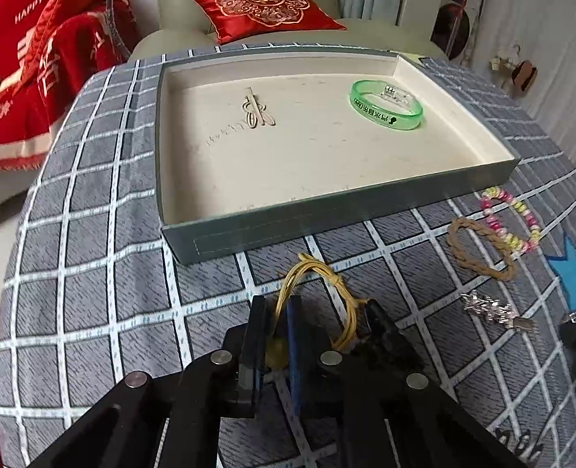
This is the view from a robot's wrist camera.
Report the depth value at the surface at column 473, row 189.
a) 40.1cm b) 13.0cm c) 19.0cm d) 27.6cm
Answer: c
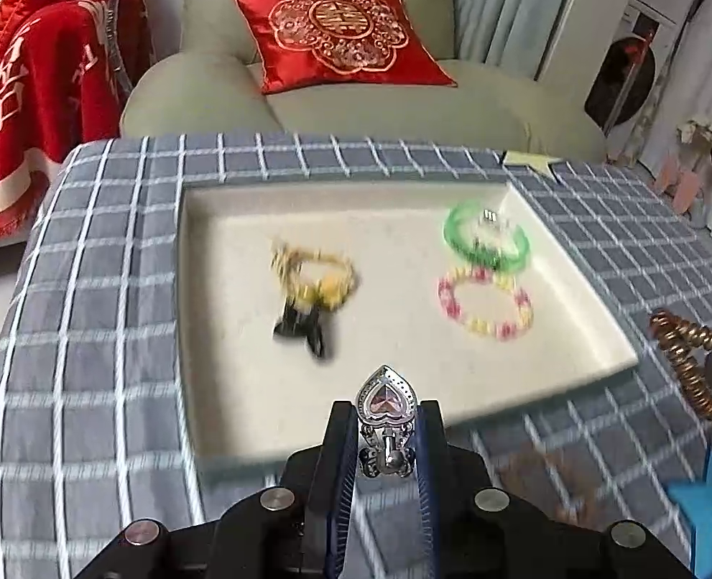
Report the depth value at the surface at column 111, row 529.
a) 17.1cm b) 11.5cm
Answer: a
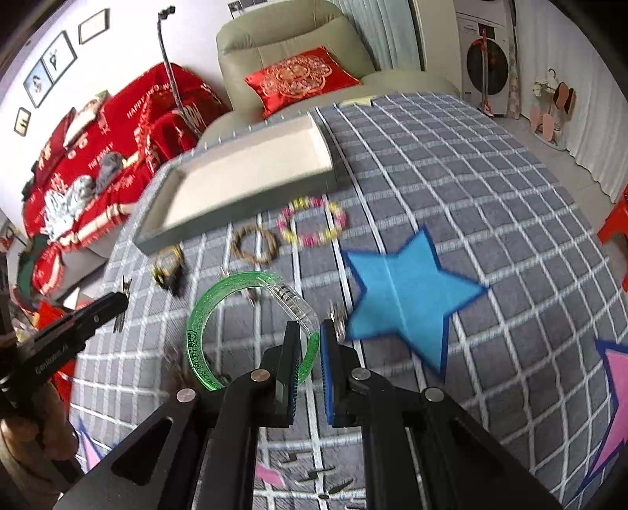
Report the depth value at the surface at column 360, row 407.
a) 3.3cm b) 6.2cm
Answer: b
